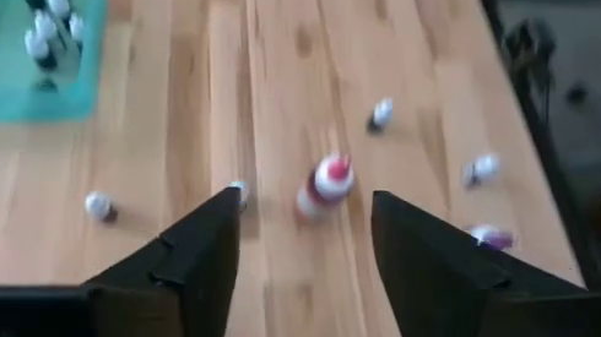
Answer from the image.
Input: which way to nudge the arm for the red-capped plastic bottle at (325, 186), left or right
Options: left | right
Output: right
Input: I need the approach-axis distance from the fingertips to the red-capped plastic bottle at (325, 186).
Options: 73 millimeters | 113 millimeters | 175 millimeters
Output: 175 millimeters
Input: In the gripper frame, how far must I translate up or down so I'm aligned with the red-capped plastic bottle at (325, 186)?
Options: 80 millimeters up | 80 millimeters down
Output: 80 millimeters down
